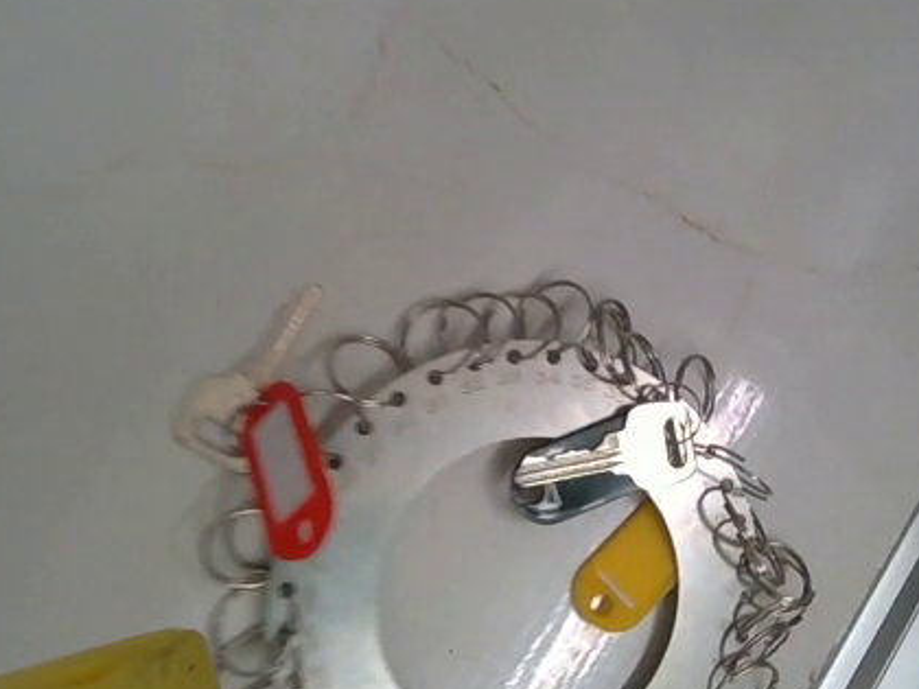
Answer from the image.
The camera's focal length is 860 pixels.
1. Measure the width of the yellow-tagged key from the image. (in millimeters) No need to be exact. Reply in plain English.
I'd estimate 23 millimeters.
2. the depth at the red tag in millimeters? No need to be exact. Reply in plain English.
Approximately 213 millimeters.
3. Kindly provide the distance between the yellow-tagged key near <626, 576> and the red tag near <283, 449>. (in millimeters) No need to be exact. Reply in plain English.
Best guess: 104 millimeters.
4. Longest visible extent of the yellow-tagged key in millimeters? No need to be exact. Reply in plain English.
around 35 millimeters
